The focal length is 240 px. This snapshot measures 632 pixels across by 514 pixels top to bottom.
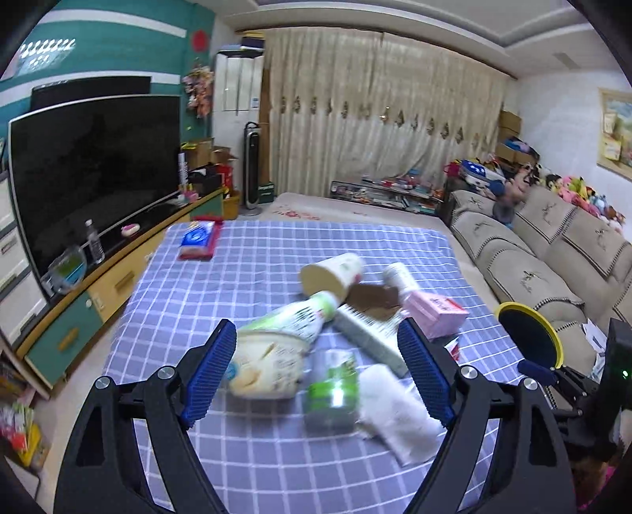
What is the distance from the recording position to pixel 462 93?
1.95 metres

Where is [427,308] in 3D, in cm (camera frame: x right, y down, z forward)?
(12.7, 5.4, 25.0)

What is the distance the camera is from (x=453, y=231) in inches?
80.25

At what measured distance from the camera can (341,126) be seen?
2.52 metres

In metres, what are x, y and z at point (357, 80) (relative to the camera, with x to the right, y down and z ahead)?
(0.491, -2.048, 2.175)

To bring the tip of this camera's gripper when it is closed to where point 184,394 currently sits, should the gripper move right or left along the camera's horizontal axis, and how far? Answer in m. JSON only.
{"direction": "left", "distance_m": 0.042}

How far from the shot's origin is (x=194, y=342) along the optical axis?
26.6 cm

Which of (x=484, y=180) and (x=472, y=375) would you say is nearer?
(x=472, y=375)

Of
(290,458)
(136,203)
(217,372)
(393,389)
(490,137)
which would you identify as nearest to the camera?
(217,372)

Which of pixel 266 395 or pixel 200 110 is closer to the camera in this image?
pixel 266 395

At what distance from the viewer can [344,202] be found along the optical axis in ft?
8.22

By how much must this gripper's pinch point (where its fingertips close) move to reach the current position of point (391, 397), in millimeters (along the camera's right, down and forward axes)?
(76, 99, 73)

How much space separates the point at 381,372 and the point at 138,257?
4.806 ft

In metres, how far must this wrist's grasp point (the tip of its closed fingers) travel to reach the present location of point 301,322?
0.13

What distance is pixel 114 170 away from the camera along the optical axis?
42.37 inches

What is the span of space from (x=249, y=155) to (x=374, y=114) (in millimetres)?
1499

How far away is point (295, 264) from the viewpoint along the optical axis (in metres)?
0.44

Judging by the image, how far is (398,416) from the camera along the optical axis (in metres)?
0.19

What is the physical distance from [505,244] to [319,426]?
174.9 cm

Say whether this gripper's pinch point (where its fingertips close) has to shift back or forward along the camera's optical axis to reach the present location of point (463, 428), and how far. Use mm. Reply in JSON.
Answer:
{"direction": "back", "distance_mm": 85}

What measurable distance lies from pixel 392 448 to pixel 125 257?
4.764 feet

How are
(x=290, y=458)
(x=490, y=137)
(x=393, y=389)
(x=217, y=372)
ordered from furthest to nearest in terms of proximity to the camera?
(x=490, y=137) → (x=393, y=389) → (x=290, y=458) → (x=217, y=372)

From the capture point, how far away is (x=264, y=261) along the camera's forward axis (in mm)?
437

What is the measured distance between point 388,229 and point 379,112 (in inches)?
98.32

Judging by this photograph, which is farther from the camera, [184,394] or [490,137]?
[490,137]

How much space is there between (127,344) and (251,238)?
32.0cm

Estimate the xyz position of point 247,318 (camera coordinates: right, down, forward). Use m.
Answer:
(-0.090, 0.079, 0.315)
